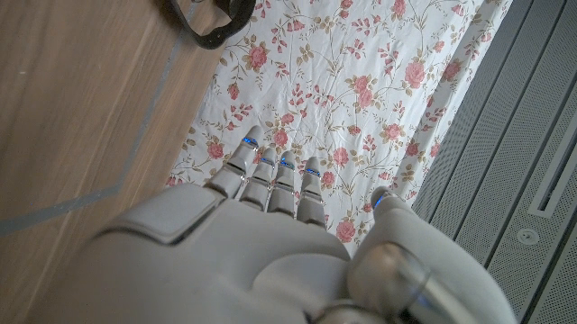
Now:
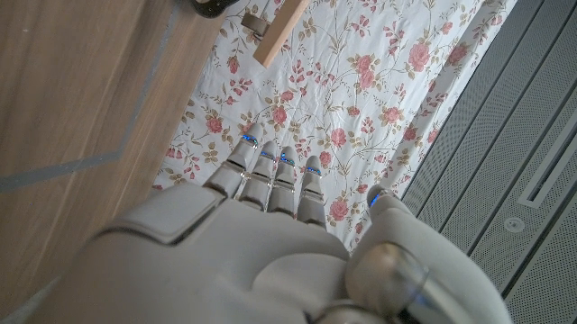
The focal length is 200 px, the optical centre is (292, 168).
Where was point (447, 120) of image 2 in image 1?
[447, 134]
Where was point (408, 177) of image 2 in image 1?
[414, 193]
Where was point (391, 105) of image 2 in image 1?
[391, 122]
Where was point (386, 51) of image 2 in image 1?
[382, 71]
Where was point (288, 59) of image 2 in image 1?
[288, 84]
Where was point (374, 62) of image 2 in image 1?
[371, 82]
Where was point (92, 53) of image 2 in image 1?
[92, 90]
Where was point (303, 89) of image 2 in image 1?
[303, 111]
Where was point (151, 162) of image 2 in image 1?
[152, 192]
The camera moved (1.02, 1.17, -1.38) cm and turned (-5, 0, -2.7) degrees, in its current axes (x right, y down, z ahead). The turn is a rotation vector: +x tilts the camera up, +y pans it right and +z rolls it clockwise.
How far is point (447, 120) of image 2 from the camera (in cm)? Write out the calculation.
In image 1: (447, 134)
Lens distortion: small
With the camera's turn undone = (447, 134) rotated by (5, 0, 2.7) degrees = (452, 123)
Parallax in x = 452 − 447 = 5 px, too small to triangulate
Depth ≈ 164.6 cm
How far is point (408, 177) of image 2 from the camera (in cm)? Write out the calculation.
In image 1: (414, 193)
Lens distortion: small
With the camera's turn undone = (414, 193) rotated by (5, 0, 2.7) degrees = (412, 181)
Parallax in x = 412 − 408 = 4 px, too small to triangulate
Depth ≈ 84.1 cm
